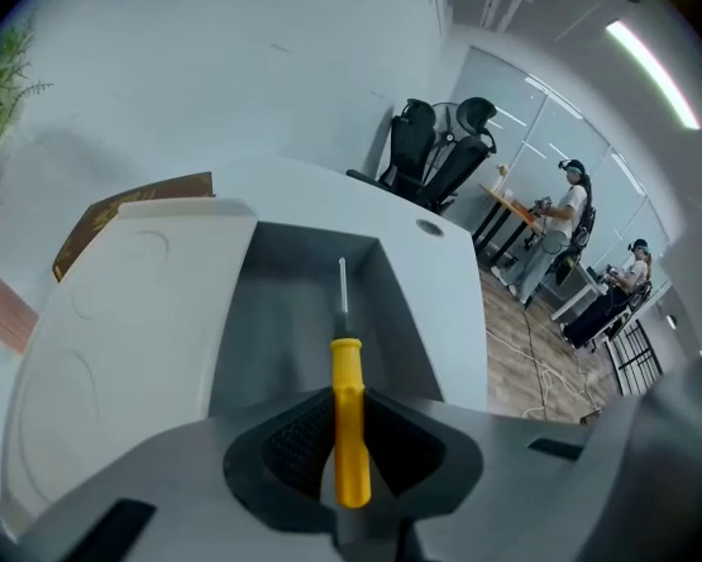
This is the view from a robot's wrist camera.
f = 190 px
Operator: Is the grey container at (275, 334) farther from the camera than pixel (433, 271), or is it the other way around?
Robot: pixel (433, 271)
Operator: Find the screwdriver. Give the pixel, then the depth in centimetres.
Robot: (344, 372), 10.2cm
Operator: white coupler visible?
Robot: No
